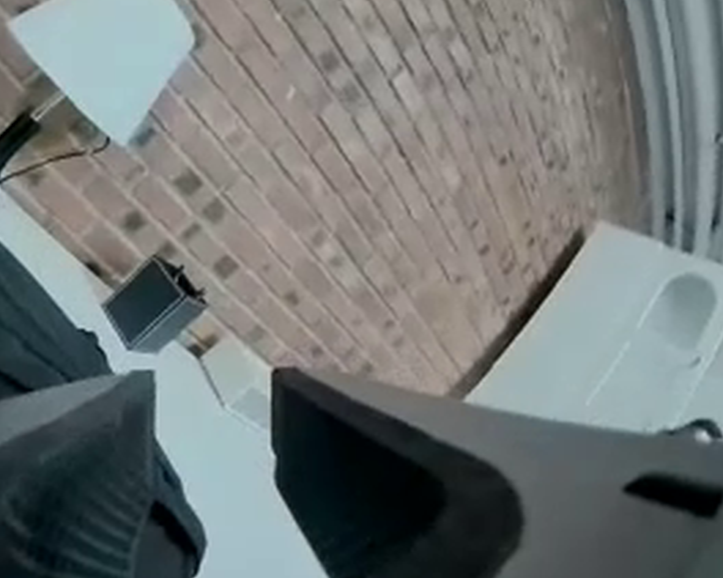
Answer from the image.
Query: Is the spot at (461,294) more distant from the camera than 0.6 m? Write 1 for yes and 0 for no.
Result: 1
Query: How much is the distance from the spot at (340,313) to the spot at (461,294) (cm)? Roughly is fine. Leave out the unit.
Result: 43
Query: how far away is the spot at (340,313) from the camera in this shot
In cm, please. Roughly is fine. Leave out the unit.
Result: 103
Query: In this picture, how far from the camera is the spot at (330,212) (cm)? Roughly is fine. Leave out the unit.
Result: 87
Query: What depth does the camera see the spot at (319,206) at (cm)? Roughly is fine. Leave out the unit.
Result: 85
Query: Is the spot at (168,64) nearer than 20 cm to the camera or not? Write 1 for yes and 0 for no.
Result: 0
